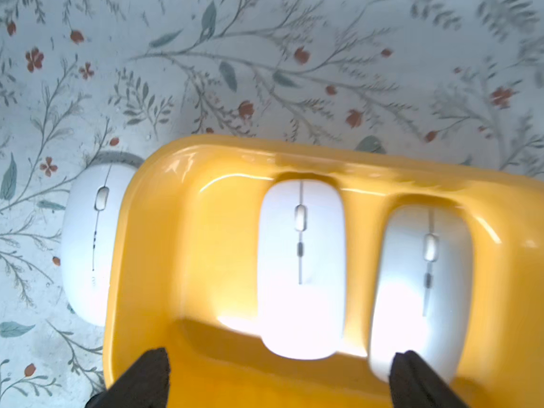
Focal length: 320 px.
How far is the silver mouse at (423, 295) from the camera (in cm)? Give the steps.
Real size ~ 5.6 cm
Opposite edges: (376, 289), (471, 302)
Apparent size = sqrt((471 - 376)**2 + (302 - 289)**2) = 96 px
Distance from the camera = focal length * real size / apparent size = 320 * 5.6 / 96 = 18.7 cm
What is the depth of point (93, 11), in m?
0.243
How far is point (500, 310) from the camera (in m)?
0.207
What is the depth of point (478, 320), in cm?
21.1
